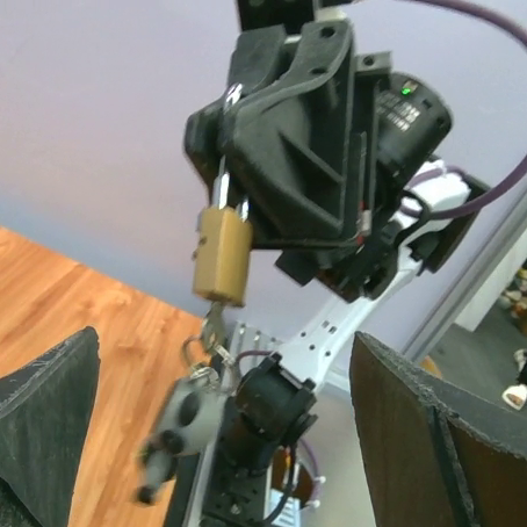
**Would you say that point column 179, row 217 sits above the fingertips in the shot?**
Yes.

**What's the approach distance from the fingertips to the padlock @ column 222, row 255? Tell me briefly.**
That'd be 0.7 inches.

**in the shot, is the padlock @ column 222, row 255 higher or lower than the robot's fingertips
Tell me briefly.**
The padlock @ column 222, row 255 is higher in the shot.

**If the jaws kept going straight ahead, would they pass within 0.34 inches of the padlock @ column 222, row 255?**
No

